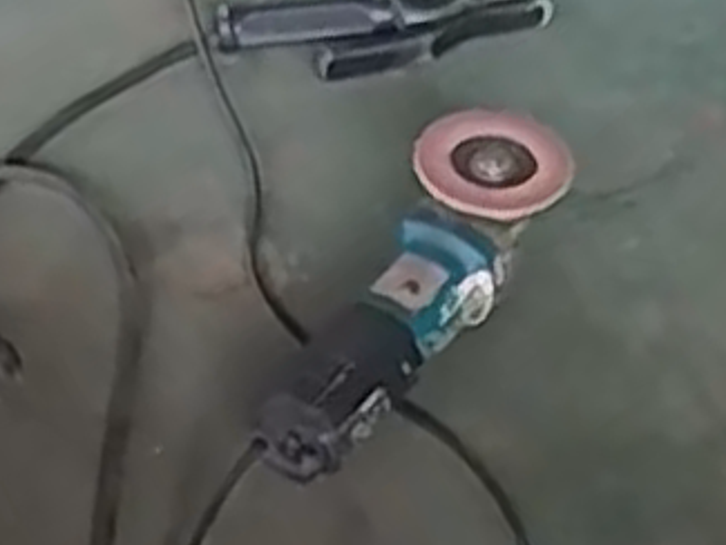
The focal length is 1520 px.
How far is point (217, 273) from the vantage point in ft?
3.325

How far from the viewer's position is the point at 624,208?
1.075m

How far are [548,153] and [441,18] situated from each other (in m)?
0.253

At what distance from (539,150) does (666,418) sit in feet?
0.613

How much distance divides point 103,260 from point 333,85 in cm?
24.3

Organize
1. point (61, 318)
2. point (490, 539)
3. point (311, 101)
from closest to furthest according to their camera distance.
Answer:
point (490, 539) → point (61, 318) → point (311, 101)

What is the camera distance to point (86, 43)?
45.25 inches

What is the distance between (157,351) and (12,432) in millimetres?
105

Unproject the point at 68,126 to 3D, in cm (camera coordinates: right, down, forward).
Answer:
(-21.2, -10.5, 110.1)

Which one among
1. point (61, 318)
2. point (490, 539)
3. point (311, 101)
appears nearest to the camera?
point (490, 539)

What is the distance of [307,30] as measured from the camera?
1175 millimetres

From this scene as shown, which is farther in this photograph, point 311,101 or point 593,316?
point 311,101

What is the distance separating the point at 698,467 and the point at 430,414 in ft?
0.537

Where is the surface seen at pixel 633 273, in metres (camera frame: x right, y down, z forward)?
(0.185, 0.001, 1.032)

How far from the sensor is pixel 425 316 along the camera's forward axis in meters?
0.904

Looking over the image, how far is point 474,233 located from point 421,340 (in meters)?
0.084

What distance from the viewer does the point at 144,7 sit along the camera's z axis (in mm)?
1171

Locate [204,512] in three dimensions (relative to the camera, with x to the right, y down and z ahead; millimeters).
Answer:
(-89, 135, 855)

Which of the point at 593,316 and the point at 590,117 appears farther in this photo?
the point at 590,117

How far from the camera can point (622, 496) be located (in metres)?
0.876

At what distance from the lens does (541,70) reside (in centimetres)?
115.9

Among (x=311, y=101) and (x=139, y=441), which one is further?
(x=311, y=101)

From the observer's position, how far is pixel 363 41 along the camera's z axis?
3.812ft
